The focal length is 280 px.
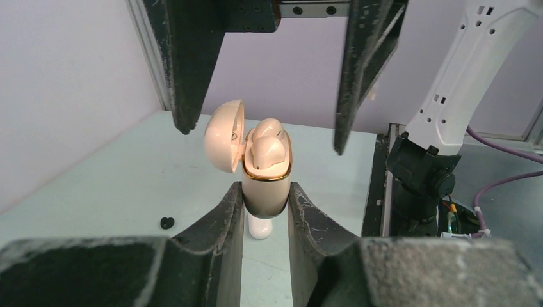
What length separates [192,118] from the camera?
0.156 meters

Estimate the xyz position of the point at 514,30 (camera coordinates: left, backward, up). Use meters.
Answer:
(-0.260, -0.294, 0.133)

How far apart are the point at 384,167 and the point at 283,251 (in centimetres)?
31.2

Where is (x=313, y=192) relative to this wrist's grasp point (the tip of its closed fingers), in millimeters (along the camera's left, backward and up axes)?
(-82, -397, -58)

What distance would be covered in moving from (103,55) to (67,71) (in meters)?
0.109

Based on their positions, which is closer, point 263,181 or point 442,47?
point 263,181

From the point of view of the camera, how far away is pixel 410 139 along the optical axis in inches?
15.47

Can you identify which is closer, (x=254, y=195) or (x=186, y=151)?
(x=254, y=195)

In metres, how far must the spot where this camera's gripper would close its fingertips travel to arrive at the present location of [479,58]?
0.317

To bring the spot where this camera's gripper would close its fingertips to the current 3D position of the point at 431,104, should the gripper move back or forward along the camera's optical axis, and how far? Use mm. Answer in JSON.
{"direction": "forward", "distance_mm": 212}

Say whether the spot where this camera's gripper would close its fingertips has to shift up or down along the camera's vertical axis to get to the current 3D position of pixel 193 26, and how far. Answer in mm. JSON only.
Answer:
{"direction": "up", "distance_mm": 86}

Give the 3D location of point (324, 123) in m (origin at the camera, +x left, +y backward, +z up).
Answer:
(-0.146, -0.794, 0.088)

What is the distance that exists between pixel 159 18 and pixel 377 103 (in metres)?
0.667

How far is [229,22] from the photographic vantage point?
17.3cm

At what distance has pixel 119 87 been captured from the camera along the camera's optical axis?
2.595 feet

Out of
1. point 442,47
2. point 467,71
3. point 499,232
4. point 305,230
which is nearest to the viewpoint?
point 305,230

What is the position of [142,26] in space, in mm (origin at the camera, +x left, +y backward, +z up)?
(386, -805, 377)

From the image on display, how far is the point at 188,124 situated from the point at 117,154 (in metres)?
0.675

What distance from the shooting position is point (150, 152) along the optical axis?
716 millimetres

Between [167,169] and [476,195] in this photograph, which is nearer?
[476,195]

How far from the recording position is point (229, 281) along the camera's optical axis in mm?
82

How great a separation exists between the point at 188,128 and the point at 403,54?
2.038 ft

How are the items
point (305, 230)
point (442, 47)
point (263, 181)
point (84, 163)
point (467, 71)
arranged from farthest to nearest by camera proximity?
point (84, 163), point (442, 47), point (467, 71), point (263, 181), point (305, 230)

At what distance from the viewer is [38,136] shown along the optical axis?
61.8 cm

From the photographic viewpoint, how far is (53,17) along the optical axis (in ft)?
2.007

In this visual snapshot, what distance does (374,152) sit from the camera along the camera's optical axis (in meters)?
0.638

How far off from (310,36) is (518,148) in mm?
529
